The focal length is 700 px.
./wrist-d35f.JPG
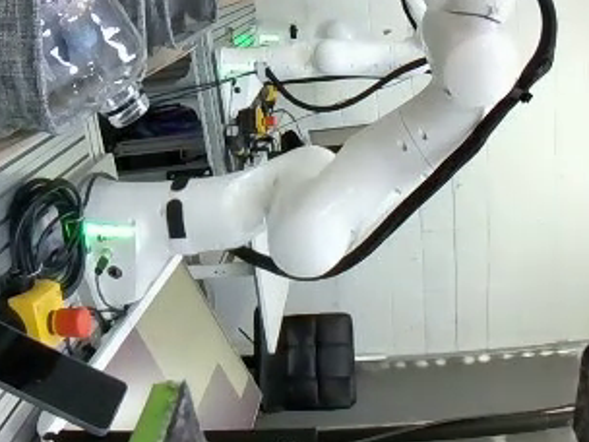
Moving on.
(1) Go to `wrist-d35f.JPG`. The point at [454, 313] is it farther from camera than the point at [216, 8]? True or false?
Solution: True
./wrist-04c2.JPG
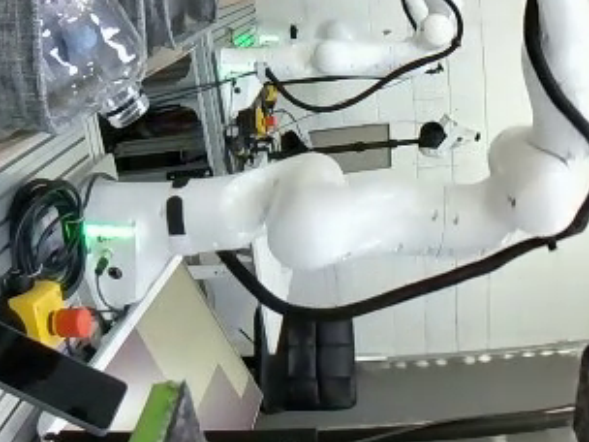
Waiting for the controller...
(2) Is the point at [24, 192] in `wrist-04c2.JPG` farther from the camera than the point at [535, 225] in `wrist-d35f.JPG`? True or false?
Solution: False
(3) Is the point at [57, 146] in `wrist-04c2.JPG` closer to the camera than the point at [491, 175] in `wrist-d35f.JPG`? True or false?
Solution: True
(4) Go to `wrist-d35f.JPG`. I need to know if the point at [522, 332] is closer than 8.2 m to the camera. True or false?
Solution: True
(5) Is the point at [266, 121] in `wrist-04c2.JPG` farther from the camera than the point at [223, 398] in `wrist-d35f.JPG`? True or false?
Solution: True
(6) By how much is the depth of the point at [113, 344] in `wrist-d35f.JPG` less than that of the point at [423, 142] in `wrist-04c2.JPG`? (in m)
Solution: 1.43 m
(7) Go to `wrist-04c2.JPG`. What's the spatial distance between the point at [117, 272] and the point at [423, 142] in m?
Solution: 1.59 m
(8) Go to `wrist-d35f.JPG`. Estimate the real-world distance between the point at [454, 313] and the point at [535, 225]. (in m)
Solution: 0.73 m
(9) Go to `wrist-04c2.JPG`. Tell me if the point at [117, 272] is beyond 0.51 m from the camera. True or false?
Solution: True
